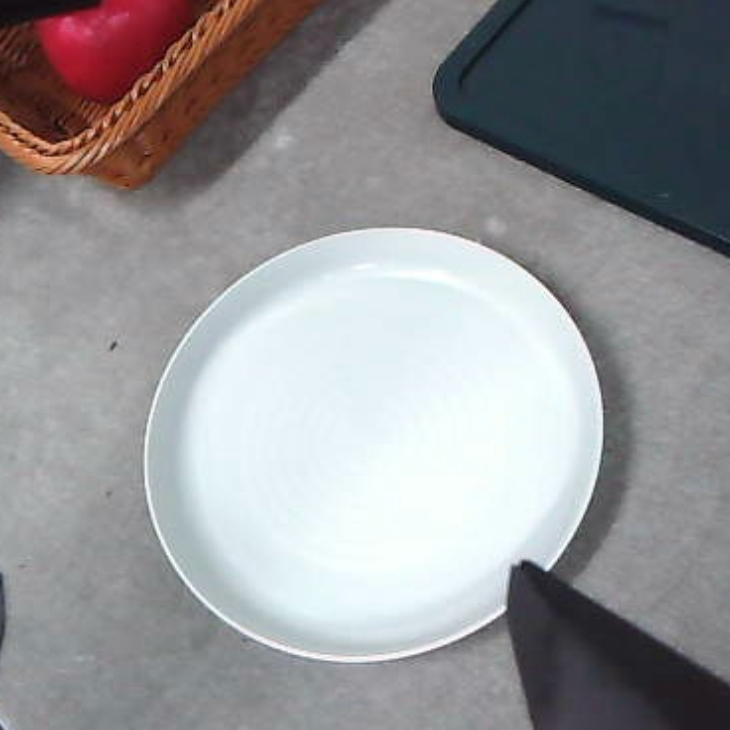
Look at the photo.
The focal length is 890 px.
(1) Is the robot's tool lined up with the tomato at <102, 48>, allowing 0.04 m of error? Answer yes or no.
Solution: no
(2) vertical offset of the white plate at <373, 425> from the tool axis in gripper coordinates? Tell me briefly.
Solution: You'd move 0.081 m down.
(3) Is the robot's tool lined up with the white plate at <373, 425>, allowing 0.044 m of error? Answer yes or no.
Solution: no
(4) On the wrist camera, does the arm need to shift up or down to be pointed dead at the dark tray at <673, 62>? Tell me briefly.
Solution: Needs to go up.
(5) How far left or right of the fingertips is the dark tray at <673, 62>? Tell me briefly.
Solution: Roughly 0.184 m to the right.
